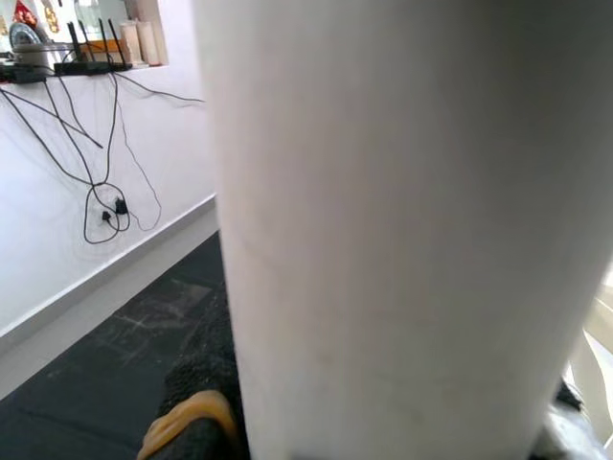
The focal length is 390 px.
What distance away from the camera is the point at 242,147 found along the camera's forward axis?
51mm

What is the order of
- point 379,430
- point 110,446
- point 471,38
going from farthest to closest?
point 110,446, point 379,430, point 471,38

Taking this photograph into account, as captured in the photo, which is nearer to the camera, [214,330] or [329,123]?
[329,123]

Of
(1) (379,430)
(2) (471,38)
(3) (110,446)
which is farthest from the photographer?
(3) (110,446)

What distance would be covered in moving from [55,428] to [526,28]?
359 millimetres

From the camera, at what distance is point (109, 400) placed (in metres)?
0.302

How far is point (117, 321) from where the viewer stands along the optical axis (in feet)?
1.256

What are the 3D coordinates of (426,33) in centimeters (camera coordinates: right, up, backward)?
(1.2, 2.0, -3.9)

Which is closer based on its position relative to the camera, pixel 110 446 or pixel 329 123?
pixel 329 123

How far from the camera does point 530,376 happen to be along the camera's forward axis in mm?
57

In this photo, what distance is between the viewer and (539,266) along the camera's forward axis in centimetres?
4.8

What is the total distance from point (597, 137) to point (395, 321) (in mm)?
32

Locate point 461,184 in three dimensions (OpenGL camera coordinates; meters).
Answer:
(0.017, 0.005, -0.044)

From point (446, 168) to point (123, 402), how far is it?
0.333 m

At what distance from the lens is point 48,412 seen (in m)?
0.293

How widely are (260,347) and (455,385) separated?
0.030 m

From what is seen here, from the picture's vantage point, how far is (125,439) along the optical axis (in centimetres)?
27.3

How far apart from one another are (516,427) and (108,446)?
296 millimetres

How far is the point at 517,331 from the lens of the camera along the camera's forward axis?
52 mm

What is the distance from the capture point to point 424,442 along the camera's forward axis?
6.1cm

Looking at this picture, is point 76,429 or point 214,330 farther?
point 76,429

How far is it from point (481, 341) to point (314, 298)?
2.3cm

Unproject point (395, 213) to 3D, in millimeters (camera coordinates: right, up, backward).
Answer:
(10, 2, -47)
